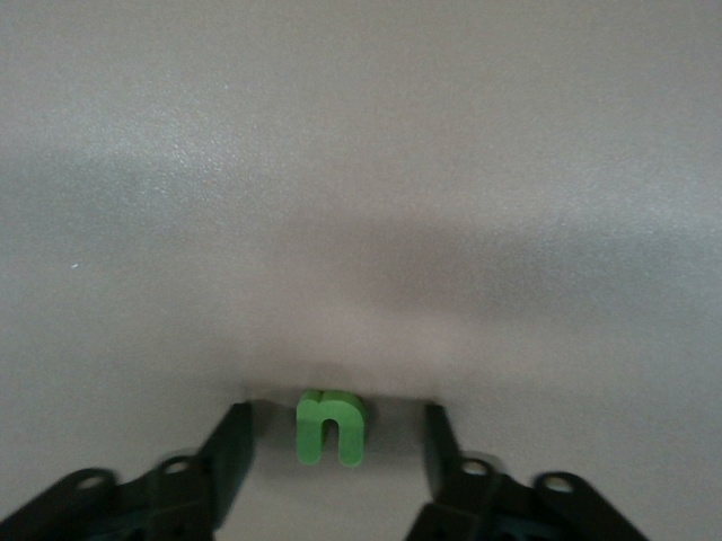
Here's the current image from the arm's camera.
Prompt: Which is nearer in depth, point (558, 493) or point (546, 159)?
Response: Looks like point (558, 493).

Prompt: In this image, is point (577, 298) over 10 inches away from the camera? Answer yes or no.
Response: no

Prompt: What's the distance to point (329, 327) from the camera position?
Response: That's 5.9 inches.

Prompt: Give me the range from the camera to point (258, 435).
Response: 6.2 inches or so.

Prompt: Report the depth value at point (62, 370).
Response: The camera is 6.2 inches from point (62, 370).

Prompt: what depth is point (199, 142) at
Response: About 5.6 inches.

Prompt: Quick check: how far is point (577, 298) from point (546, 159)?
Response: Just about 1.9 inches.

